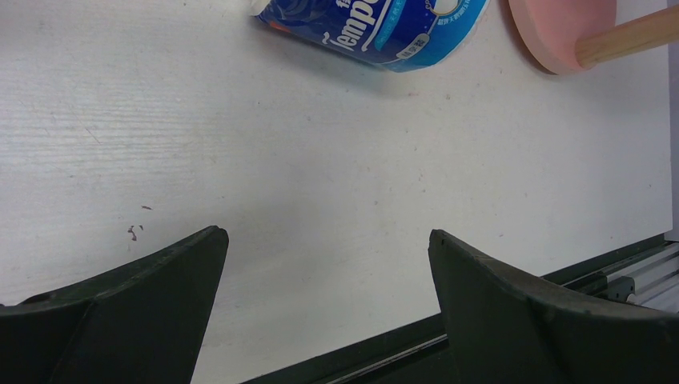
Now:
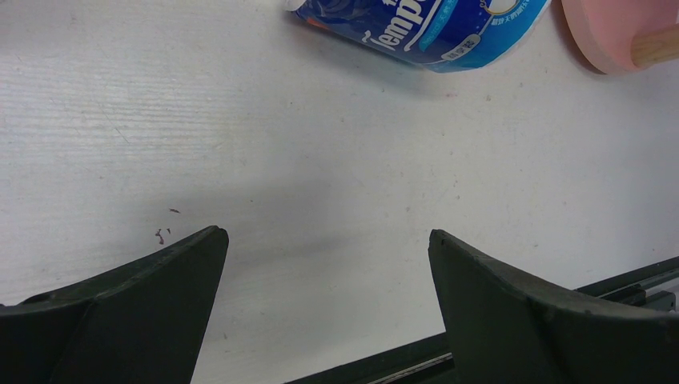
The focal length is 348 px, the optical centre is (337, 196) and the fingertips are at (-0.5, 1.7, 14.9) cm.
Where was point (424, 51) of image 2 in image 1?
[380, 51]
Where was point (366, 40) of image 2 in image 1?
[326, 41]
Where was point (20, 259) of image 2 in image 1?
out of view
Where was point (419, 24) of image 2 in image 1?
[373, 25]
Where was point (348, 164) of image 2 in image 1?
[316, 160]
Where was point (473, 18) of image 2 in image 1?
[420, 19]
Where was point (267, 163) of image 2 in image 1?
[237, 160]
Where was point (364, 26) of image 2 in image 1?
[323, 27]
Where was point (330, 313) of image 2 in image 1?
[305, 305]
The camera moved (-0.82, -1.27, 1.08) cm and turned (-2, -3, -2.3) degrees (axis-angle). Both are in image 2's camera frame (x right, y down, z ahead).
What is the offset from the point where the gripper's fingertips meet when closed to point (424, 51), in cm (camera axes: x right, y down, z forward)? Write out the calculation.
In image 1: (380, 51)
Lens distortion: small
With the camera's turn undone = (380, 51) rotated by (2, 3, 2.3) degrees = (406, 38)
Parallax in x = 406 − 424 = -18 px
Pixels from centre = 406 − 337 = 69 px
Depth = (focal length × move right − pixels from centre × move ahead) / parallax = (348 × (-0.82) − 69 × 1.08) / (-18) = (-285.36 − 74.52) / (-18) = -359.88 / (-18) = 20.0 cm
Right of the camera = (x − centre x) × depth / focal length = (424 − 337) × 20.0 / 348 = 5.0 cm
Down from the camera = (y − centre y) × depth / focal length = (51 − 196) × 20.0 / 348 = -8.3 cm
Offset = (right, down, depth) − fingertips = (5.0, -8.3, 20.0) − (-0.5, 1.7, 14.9) = (5.5, -10.0, 5.1) cm
Would closing now pinch that exact spot? no
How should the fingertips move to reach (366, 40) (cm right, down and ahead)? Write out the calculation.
In image 1: (326, 41)
Lens distortion: small
With the camera's turn undone = (326, 41) rotated by (2, 3, 2.3) degrees = (351, 26)
Parallax in x = 351 − 366 = -15 px
Pixels from centre = 351 − 337 = 14 px
Depth = (focal length × move right − pixels from centre × move ahead) / parallax = (348 × (-0.82) − 14 × 1.08) / (-15) = (-285.36 − 15.12) / (-15) = -300.48 / (-15) = 20.0 cm
Right of the camera = (x − centre x) × depth / focal length = (366 − 337) × 20.0 / 348 = 1.7 cm
Down from the camera = (y − centre y) × depth / focal length = (40 − 196) × 20.0 / 348 = -9.0 cm
Offset = (right, down, depth) − fingertips = (1.7, -9.0, 20.0) − (-0.5, 1.7, 14.9) = (2.2, -10.7, 5.1) cm
Would closing now pinch that exact spot? no
